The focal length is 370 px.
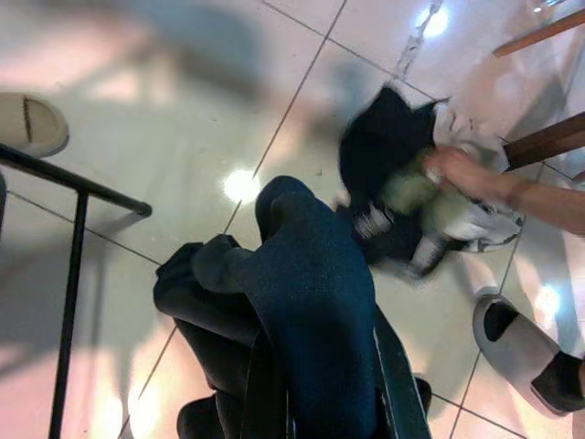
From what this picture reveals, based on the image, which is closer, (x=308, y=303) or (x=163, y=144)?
(x=308, y=303)

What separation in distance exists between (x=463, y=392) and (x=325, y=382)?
77.3 centimetres

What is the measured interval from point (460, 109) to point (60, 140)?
76.0 centimetres

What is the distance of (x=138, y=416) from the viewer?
24.59 inches

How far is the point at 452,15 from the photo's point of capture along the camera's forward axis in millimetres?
799

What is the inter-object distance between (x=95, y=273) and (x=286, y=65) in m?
0.517

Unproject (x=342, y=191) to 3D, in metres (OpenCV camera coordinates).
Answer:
(0.086, -0.048, 0.713)

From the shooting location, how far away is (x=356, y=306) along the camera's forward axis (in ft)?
0.221

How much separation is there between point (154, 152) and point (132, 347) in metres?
0.342

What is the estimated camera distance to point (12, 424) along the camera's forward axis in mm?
610

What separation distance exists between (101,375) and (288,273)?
689mm

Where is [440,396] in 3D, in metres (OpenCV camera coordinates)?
(0.268, 0.339, 0.695)

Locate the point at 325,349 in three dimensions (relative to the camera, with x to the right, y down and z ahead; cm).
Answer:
(0.5, 2.4, 6.7)

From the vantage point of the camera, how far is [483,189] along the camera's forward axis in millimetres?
583

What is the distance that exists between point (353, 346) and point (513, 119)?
867mm

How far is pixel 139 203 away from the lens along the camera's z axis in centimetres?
62.2

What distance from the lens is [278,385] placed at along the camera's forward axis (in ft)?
0.216

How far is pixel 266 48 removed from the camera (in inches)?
28.32

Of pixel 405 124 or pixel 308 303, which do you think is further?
pixel 405 124

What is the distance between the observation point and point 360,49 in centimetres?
75.6

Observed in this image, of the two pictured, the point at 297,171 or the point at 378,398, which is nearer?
the point at 378,398
